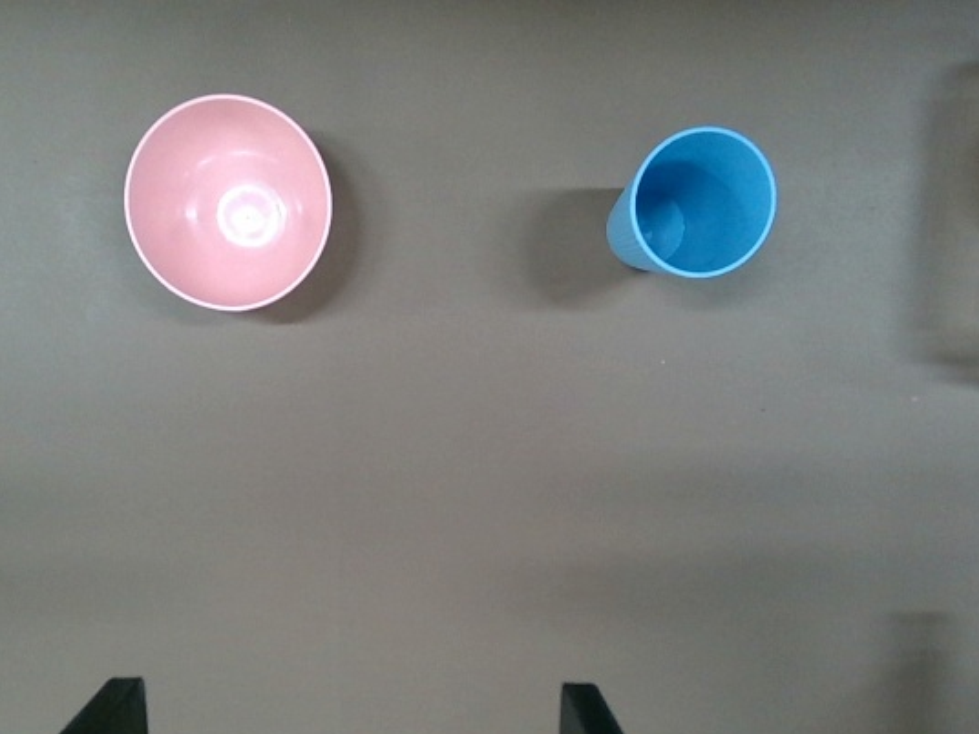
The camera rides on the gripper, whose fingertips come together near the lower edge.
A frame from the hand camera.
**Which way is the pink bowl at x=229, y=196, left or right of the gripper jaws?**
left

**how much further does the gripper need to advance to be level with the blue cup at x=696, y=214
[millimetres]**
I'd say 335 mm.

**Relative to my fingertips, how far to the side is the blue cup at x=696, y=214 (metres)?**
Looks like 0.211 m right.

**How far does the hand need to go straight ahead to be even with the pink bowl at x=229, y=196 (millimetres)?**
Approx. 364 mm.

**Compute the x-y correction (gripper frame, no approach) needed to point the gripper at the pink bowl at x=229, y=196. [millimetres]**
Move the gripper 112 mm left and 194 mm up.

